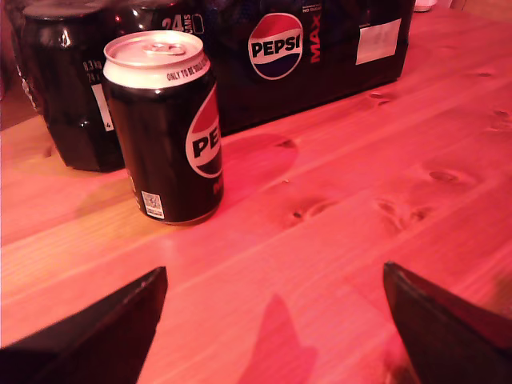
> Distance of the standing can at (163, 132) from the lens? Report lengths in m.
It's roughly 0.203 m from the lens.
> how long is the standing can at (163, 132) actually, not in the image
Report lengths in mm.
It measures roughly 124 mm.
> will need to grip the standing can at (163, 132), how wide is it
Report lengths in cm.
About 6.1 cm.
